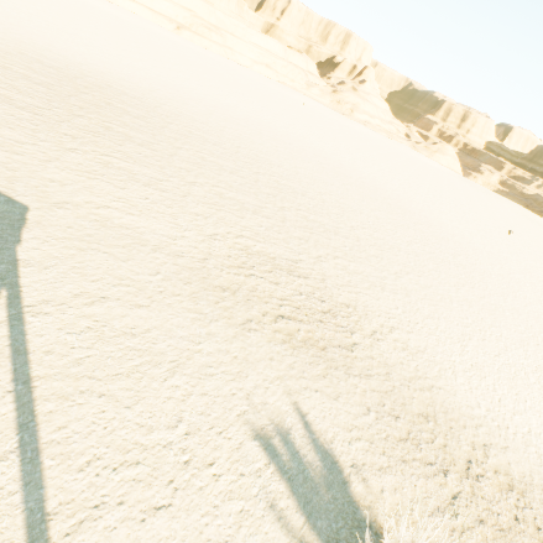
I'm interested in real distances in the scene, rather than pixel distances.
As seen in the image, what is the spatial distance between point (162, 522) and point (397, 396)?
5358mm

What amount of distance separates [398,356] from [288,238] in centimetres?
559

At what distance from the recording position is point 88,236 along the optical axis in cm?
912

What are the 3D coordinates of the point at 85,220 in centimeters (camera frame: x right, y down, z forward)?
(-418, -121, 961)

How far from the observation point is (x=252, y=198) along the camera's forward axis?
15.5m

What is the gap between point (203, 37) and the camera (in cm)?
7656

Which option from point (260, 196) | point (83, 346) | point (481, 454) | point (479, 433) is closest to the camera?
point (83, 346)

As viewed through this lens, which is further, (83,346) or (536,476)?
(536,476)

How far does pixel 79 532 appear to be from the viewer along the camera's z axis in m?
4.67

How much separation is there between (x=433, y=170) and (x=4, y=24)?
6580 centimetres

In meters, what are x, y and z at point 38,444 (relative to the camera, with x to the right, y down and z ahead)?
(-2.68, 2.00, 5.25)

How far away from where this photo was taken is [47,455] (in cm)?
517

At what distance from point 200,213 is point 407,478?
8928mm

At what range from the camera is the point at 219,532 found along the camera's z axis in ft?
16.8

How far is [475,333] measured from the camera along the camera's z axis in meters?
13.2

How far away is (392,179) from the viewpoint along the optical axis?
118ft

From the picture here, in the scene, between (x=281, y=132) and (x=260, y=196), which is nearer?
(x=260, y=196)

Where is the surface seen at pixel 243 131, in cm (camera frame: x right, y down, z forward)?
(-176, -920, 2559)

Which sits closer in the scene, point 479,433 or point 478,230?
point 479,433

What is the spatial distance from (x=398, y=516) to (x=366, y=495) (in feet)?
1.83

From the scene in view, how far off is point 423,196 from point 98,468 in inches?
1420

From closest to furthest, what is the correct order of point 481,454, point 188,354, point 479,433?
1. point 188,354
2. point 481,454
3. point 479,433

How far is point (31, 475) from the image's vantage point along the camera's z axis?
4952mm
